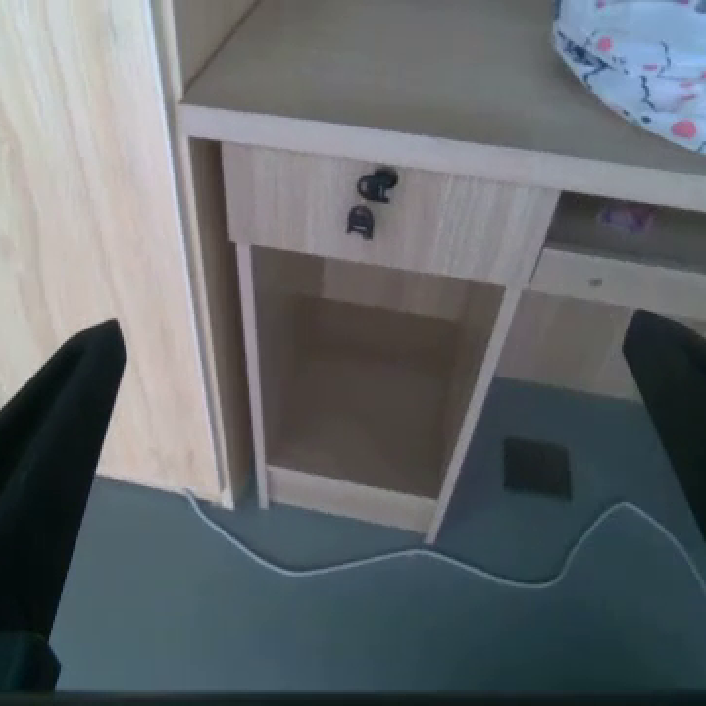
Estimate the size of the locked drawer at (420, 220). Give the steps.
True size ≈ 28.3 cm
Opposite edges: (226, 191), (542, 239)
Size in pixels = √((542 − 226)² + (239 − 191)²) = 320 px
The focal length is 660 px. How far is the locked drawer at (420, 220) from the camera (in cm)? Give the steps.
Depth = focal length × true size / size in pixels = 660 × 28.3 / 320 = 58.4 cm
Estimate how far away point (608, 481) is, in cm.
108.5
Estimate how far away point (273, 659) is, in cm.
90.2
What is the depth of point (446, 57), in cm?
59.7
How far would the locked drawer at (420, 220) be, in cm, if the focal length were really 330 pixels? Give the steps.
Depth = focal length × true size / size in pixels = 330 × 28.3 / 320 = 29.2 cm
